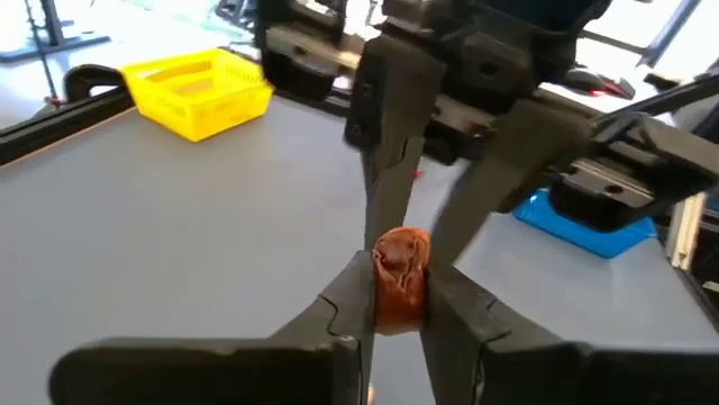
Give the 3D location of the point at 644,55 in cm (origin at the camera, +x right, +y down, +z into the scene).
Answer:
(188.7, -100.7, 241.3)

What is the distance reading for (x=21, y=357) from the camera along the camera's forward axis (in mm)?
209

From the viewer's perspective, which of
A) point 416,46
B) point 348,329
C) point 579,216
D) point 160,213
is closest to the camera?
point 348,329

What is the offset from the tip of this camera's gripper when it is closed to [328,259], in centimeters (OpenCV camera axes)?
(-4.1, 2.9, 21.9)

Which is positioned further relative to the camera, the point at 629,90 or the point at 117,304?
the point at 629,90

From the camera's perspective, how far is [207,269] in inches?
11.33

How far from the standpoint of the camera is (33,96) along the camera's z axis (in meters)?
1.81

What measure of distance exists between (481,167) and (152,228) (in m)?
0.28

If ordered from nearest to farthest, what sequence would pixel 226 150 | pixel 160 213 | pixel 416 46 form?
pixel 416 46
pixel 160 213
pixel 226 150

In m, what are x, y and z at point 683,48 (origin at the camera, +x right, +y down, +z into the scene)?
(1.987, -0.972, 2.234)

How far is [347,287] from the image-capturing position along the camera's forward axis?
7.8cm

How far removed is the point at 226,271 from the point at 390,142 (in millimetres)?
216

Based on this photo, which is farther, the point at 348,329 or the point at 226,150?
the point at 226,150

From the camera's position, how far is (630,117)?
0.13 metres

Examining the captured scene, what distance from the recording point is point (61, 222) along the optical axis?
0.29 meters

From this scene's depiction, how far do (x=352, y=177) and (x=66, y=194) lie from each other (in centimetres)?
27.7

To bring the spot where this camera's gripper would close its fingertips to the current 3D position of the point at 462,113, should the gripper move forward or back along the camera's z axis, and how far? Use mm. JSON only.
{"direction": "forward", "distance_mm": 36}

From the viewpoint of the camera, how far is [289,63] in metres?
0.15

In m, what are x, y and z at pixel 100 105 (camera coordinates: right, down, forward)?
(-0.293, -0.113, 0.403)

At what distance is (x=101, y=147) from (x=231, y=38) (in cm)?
289.8

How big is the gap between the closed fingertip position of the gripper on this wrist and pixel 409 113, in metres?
0.05

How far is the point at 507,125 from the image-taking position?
123 mm

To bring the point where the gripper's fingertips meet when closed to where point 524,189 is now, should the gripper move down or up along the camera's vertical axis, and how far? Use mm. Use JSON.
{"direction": "up", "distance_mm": 25}

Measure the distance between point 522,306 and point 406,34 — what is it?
297mm

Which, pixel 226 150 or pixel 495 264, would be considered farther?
pixel 226 150

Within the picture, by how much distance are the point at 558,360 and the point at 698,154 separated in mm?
131

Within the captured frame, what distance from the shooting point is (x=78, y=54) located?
2.26 metres
